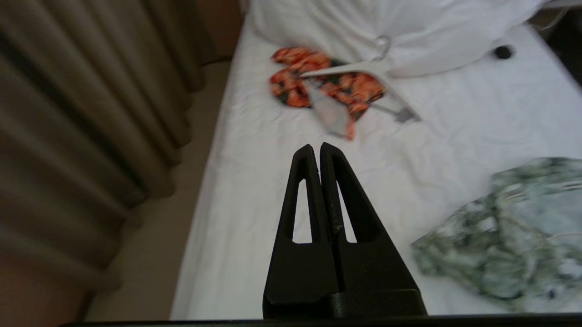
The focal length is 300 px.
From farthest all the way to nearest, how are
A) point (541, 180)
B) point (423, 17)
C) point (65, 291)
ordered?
point (65, 291)
point (423, 17)
point (541, 180)

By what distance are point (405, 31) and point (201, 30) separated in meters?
1.488

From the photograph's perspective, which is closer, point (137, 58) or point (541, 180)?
point (541, 180)

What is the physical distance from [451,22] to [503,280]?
748mm

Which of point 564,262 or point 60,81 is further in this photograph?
point 60,81

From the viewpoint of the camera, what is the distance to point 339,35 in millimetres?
1011

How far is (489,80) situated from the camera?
97.3cm

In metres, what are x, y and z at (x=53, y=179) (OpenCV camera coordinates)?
(-0.962, 0.040, 1.191)

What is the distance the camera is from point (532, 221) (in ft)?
2.166

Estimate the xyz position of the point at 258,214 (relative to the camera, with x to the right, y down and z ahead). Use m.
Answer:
(-0.088, 0.124, 0.807)

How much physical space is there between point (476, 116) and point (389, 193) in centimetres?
39.3

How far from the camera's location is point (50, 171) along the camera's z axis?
3.860ft

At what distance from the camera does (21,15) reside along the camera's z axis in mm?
948

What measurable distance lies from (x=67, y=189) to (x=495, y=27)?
1726 millimetres

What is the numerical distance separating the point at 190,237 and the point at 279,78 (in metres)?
0.594

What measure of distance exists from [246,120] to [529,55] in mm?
1016

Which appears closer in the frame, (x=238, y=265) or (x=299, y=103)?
(x=238, y=265)

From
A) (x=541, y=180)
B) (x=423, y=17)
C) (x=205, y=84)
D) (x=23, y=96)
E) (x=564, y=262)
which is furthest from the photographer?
(x=205, y=84)

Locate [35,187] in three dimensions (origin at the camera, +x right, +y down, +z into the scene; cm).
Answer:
(-100.3, 7.3, 115.7)

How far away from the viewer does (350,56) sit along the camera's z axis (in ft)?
3.337

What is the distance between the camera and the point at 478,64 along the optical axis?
1.024 metres

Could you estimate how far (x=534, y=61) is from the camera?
39.52 inches

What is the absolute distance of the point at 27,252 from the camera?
1128mm
